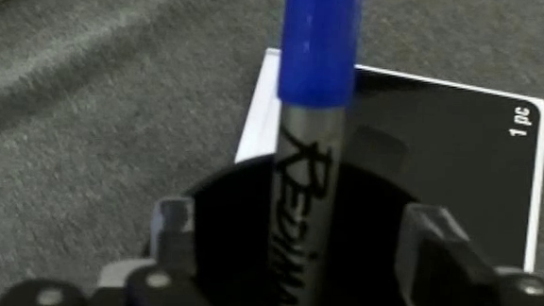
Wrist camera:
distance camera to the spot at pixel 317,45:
6 inches
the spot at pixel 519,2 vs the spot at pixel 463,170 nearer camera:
the spot at pixel 463,170
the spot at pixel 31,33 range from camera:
13 inches
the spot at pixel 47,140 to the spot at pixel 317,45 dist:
8 inches
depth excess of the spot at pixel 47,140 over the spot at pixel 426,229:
6 inches
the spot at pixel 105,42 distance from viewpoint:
13 inches
